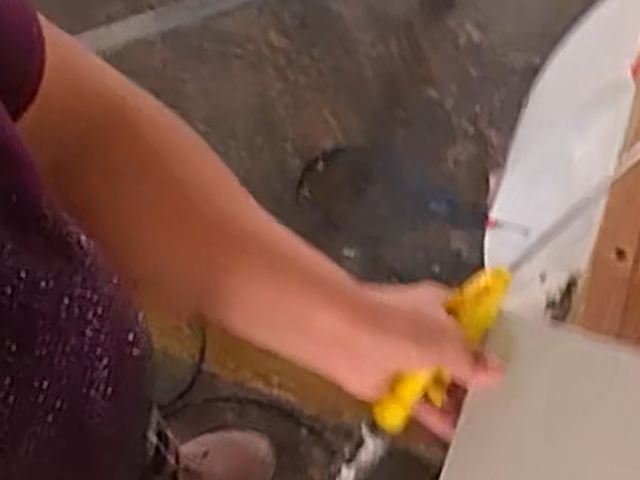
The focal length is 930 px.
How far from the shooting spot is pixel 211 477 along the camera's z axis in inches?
50.88

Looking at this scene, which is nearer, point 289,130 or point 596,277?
point 596,277

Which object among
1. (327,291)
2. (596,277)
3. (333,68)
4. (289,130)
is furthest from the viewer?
(333,68)

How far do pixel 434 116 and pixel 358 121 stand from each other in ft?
0.43

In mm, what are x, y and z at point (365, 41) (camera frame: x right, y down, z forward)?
(85, -372, 1723)

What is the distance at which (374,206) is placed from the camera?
1.58 metres

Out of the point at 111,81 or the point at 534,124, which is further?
the point at 534,124

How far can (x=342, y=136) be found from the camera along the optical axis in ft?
5.15

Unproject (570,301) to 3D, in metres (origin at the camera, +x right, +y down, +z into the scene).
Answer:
(0.208, 0.052, 0.770)

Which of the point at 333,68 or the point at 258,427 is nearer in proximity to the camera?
the point at 258,427

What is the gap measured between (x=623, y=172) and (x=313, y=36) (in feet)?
3.72

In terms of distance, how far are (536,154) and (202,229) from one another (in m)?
0.64

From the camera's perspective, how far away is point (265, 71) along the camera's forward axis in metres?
1.69

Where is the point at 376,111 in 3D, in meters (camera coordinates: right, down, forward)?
(0.100, -0.224, 1.614)

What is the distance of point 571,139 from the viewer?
101.5cm

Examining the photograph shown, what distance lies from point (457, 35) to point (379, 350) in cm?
123.1

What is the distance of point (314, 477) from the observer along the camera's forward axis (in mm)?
1360

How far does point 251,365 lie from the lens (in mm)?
1448

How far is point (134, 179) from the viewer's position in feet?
1.60

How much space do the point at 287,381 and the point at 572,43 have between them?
2.258 ft

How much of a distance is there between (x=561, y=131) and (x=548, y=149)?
0.03 metres

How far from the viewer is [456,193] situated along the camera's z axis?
154.7 centimetres

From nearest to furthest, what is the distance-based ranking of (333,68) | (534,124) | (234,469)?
(534,124), (234,469), (333,68)
